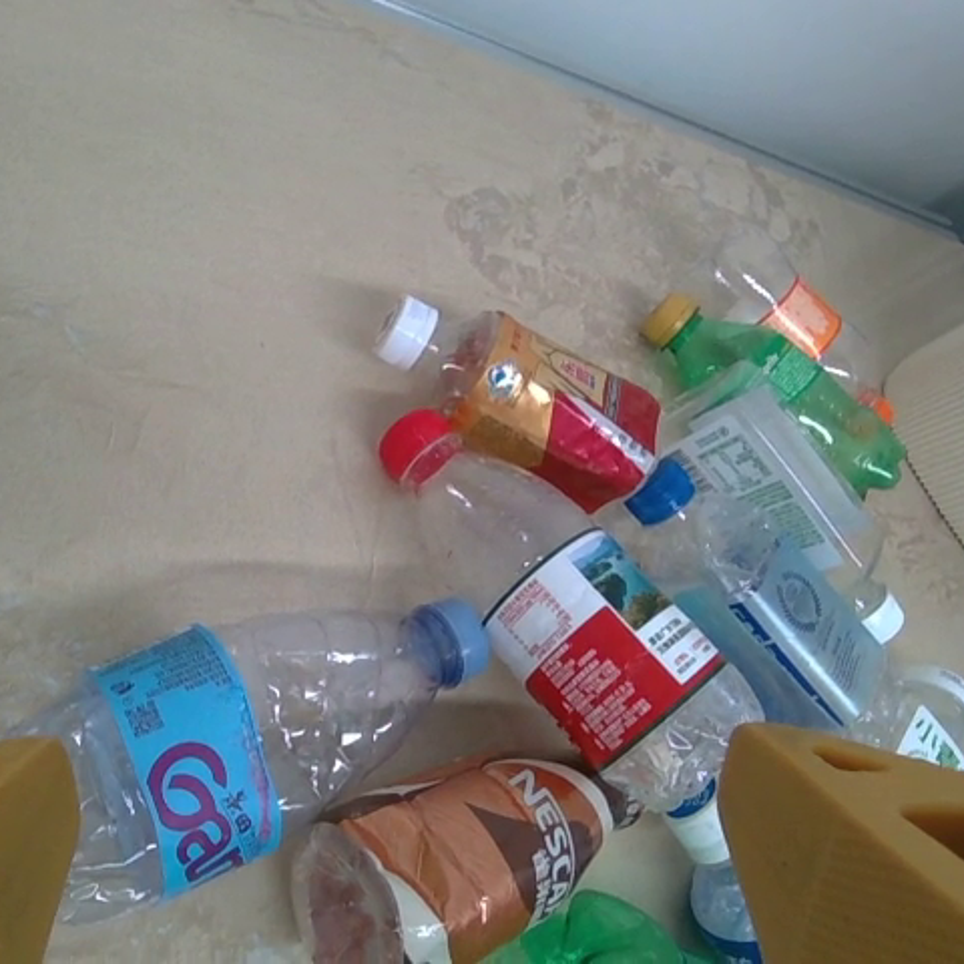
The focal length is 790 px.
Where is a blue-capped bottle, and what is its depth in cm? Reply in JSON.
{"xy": [211, 742], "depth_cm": 22.0}
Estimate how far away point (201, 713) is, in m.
0.222
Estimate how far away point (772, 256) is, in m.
0.462
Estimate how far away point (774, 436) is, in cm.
38.4
